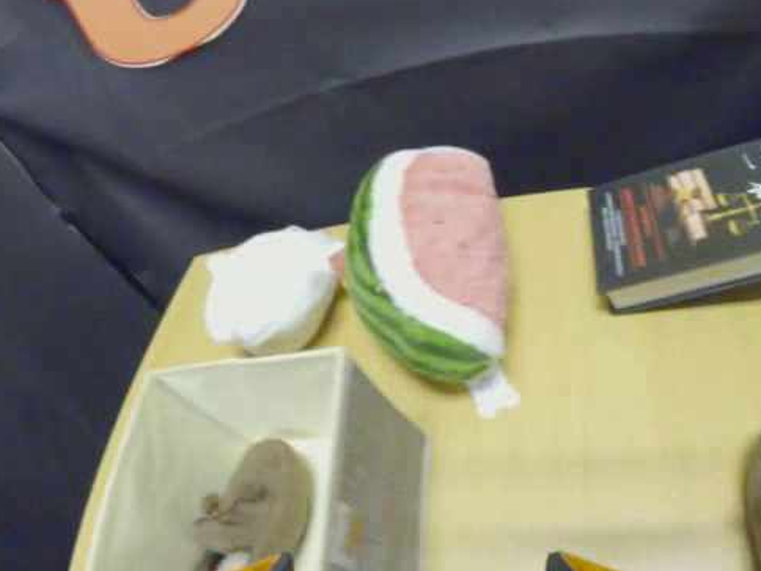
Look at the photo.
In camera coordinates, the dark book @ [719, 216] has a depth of 41.3cm.
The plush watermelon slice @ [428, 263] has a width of 14.6cm.
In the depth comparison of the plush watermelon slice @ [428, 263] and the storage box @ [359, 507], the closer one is the storage box.
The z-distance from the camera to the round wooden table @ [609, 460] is 39.2cm.
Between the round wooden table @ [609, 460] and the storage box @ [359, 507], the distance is 21.0cm.
